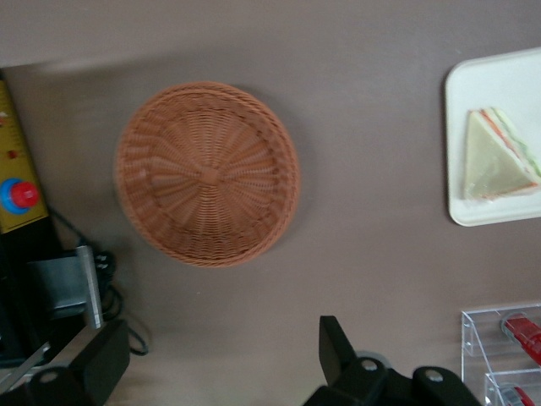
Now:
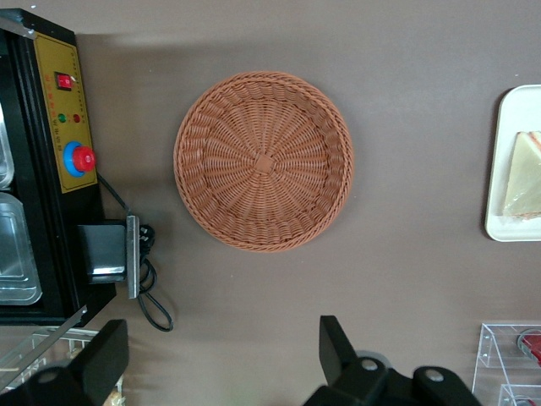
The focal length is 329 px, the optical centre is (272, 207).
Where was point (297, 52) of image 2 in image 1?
[228, 58]
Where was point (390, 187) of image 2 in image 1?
[346, 183]
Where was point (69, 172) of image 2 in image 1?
[10, 211]
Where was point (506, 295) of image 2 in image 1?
[482, 280]
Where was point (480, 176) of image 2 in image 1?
[437, 161]
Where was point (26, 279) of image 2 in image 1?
out of view
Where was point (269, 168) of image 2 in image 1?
[216, 180]
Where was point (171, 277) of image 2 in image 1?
[138, 300]
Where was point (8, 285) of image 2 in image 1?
out of view
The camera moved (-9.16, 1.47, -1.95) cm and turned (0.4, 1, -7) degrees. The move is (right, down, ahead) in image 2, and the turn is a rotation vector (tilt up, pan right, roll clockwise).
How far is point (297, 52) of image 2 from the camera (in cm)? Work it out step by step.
Same point in image 1: (228, 58)
Lens distortion: small
Without the rotation = (228, 58) rotated by (-0.4, -1, 7) degrees = (241, 56)
Disparity in x = 241 - 297 = -56 px
Pixels from centre = 241 - 272 = -31 px
Depth = (focal length * move right - pixels from centre * move ahead) / disparity = (329 * (-9.16) - (-31) * (-1.95)) / (-56) = (-3013.64 - 60.45) / (-56) = -3074.09 / (-56) = 54.9 cm
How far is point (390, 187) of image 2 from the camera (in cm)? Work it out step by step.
Same point in image 1: (346, 183)
Lens distortion: small
Without the rotation = (346, 183) rotated by (-0.4, -1, 7) degrees = (342, 194)
Disparity in x = 342 - 390 = -48 px
Pixels from centre = 342 - 272 = 70 px
Depth = (focal length * move right - pixels from centre * move ahead) / disparity = (329 * (-9.16) - 70 * (-1.95)) / (-48) = (-3013.64 - (-136.5)) / (-48) = -2877.14 / (-48) = 59.9 cm
